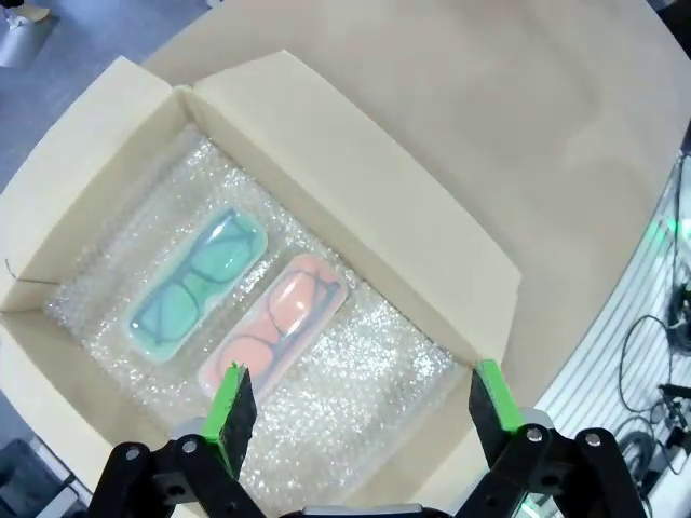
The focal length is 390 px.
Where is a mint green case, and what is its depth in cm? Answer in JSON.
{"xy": [194, 286], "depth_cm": 32.6}
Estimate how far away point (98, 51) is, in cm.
119.3
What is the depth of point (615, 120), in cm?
45.2
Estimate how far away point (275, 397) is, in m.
0.352
